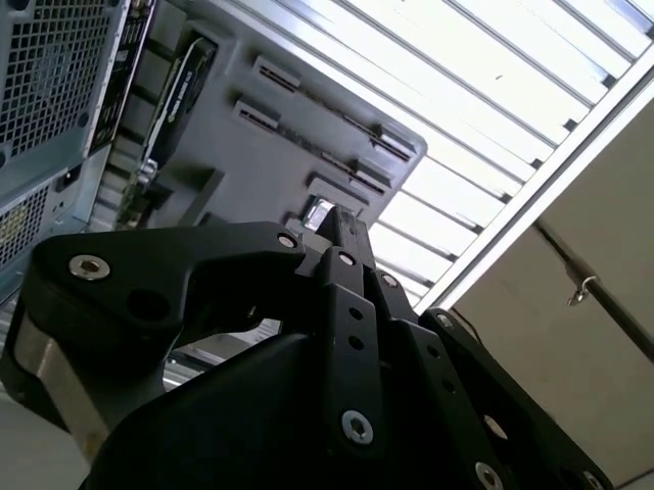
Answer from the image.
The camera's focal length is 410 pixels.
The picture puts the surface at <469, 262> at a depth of 16 inches.
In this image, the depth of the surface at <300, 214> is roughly 15 inches.
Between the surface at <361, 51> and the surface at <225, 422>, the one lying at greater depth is the surface at <361, 51>.
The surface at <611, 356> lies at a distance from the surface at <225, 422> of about 78 inches.
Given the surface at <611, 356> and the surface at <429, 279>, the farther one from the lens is the surface at <611, 356>.
